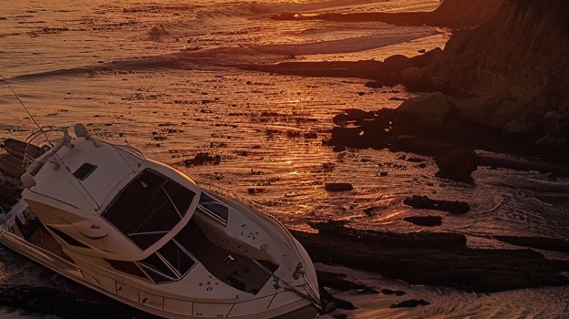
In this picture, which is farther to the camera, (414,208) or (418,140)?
(418,140)

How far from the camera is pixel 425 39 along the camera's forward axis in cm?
7070

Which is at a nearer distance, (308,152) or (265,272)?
(265,272)

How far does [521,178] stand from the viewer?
88.9ft

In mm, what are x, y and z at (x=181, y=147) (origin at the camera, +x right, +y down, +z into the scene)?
(-4479, -534, 29820)

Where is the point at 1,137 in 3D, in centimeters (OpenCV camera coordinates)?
(-1315, -103, 3095)

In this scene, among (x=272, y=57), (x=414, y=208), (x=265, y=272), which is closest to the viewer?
(x=265, y=272)

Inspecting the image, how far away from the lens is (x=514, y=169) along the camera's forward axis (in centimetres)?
2807

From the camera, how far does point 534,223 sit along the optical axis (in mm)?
22505

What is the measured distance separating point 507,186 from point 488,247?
20.9ft

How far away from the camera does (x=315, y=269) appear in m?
18.6

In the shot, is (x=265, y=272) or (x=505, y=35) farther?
(x=505, y=35)

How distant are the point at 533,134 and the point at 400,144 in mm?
5983

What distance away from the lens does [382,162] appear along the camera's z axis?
93.7 feet

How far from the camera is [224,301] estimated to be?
14.5 m

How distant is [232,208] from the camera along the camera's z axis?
56.8 feet

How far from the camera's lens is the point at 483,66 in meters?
41.1

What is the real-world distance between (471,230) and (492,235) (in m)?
0.63

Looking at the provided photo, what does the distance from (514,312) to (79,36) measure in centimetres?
6068

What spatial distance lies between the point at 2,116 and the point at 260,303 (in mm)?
25429

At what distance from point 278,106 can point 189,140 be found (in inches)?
397

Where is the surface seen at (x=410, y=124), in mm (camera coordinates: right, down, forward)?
(5790, -1660, 33742)

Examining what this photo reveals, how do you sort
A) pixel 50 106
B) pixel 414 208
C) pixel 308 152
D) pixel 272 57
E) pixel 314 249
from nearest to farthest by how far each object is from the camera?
pixel 314 249, pixel 414 208, pixel 308 152, pixel 50 106, pixel 272 57
